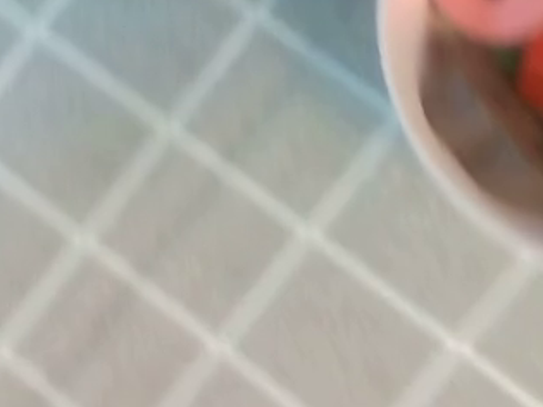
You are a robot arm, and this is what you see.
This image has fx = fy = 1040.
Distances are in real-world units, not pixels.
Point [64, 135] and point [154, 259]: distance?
43 mm

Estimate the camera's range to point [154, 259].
It's about 282 mm away.

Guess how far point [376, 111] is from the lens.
The depth is 267 mm.

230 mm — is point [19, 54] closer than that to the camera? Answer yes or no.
No

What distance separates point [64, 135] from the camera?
The depth is 288 mm.

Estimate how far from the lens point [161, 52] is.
Around 282 mm.

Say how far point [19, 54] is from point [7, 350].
The distance is about 82 mm.

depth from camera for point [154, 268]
282 mm, roughly.

